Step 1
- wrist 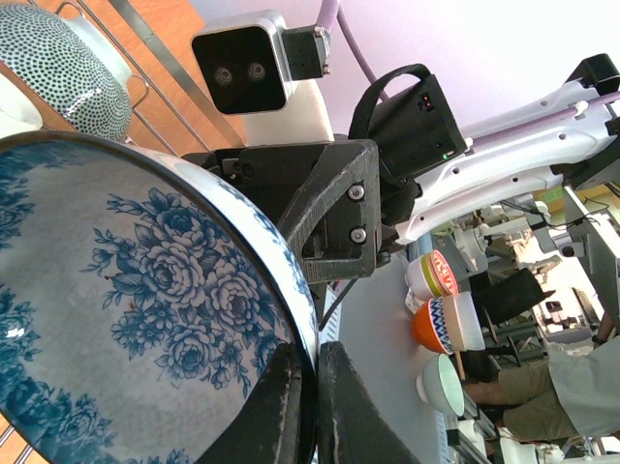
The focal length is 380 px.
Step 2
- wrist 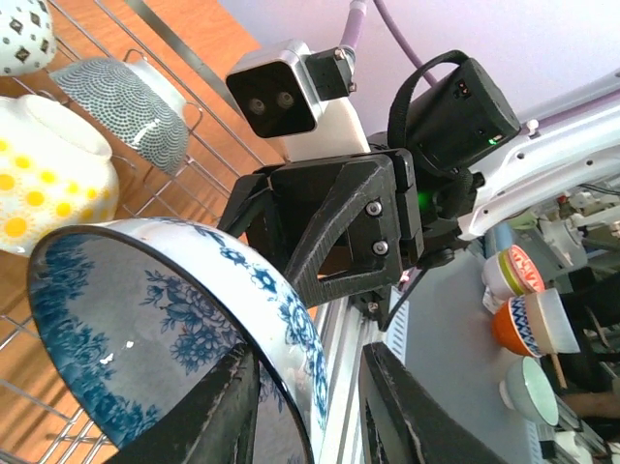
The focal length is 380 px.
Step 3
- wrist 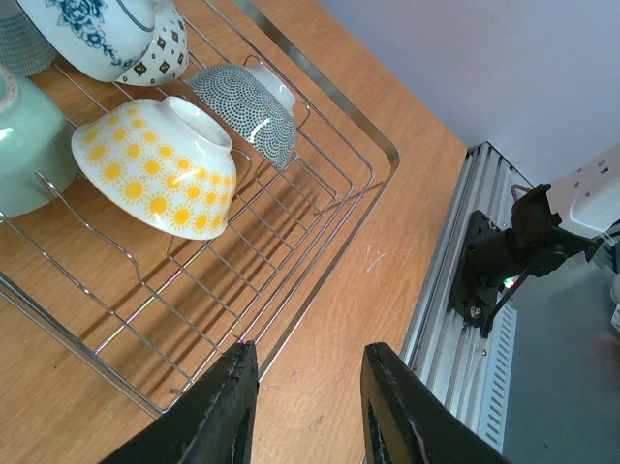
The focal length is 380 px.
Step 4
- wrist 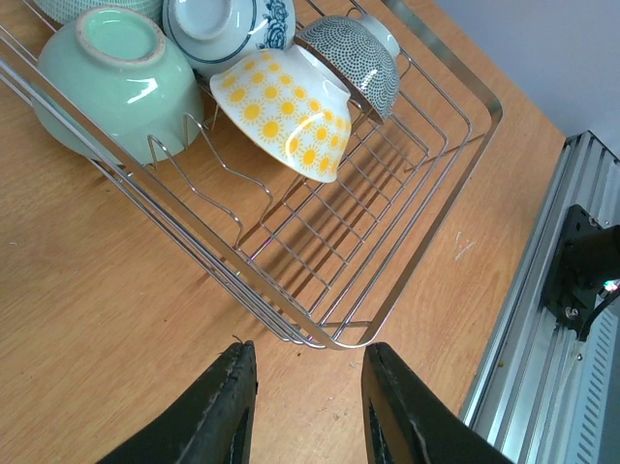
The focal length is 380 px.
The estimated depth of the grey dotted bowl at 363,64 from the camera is 305 mm.
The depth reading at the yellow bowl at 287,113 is 240 mm.
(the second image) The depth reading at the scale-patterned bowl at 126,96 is 275 mm.
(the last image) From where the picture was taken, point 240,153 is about 355 mm away.
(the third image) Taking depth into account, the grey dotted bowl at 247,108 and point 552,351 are 551 mm apart.
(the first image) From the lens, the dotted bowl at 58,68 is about 230 mm away.
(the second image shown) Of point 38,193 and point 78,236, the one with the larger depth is point 38,193.
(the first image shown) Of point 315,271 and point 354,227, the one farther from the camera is point 354,227.
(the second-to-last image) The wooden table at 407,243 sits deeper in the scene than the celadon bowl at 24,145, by 263 mm.
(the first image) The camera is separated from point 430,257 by 868 mm.
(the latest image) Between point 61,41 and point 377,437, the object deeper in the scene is point 61,41.
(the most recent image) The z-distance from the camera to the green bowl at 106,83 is 232 mm.
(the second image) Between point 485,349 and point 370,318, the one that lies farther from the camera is point 485,349.
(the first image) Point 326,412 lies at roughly 64 mm from the camera.
